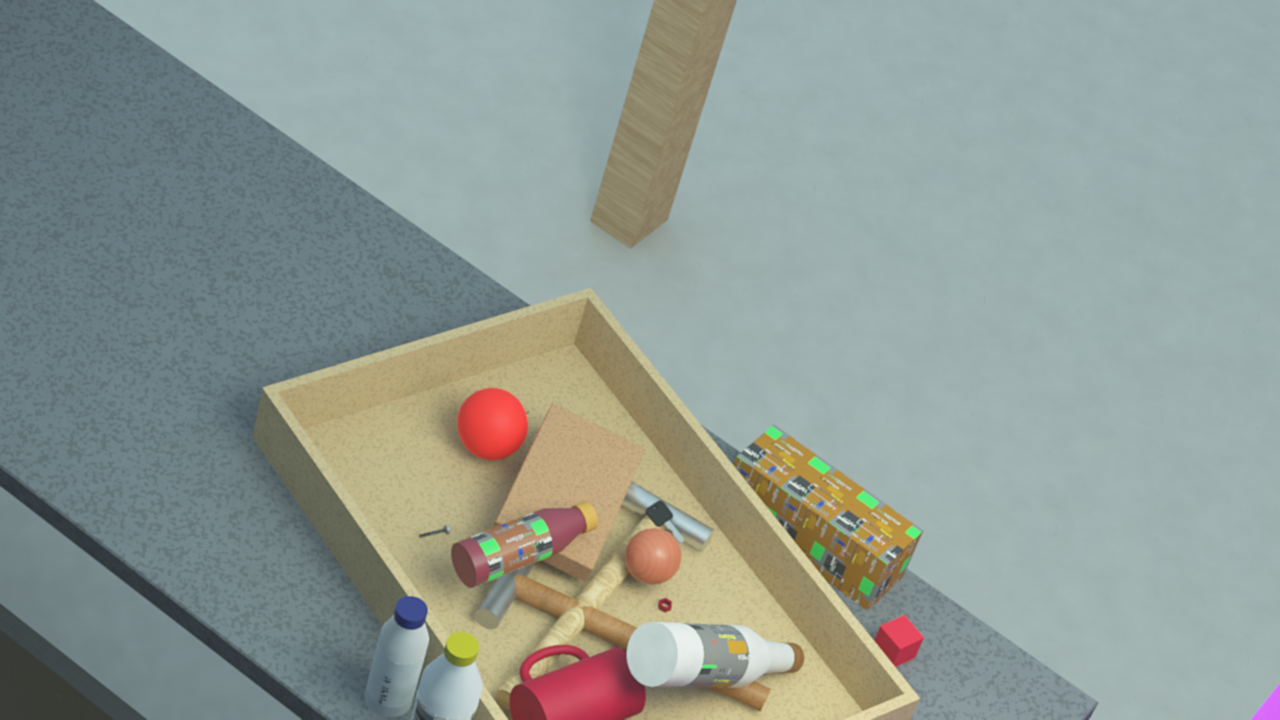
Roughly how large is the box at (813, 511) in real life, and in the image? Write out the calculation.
True size ≈ 20.9 cm
Edge pixels: (736, 457), (902, 575)
Apparent size = √((902 − 736)² + (575 − 457)²) = 204 px
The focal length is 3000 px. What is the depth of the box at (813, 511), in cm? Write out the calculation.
Distance from the camera = focal length × true size ÷ apparent size = 3000 × 20.9 ÷ 204 = 307.4 cm
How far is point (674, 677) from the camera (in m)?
2.789
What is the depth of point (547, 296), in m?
4.667
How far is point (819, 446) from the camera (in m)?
4.570
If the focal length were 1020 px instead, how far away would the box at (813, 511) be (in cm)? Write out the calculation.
Distance from the camera = focal length × true size ÷ apparent size = 1020 × 20.9 ÷ 204 = 104.5 cm
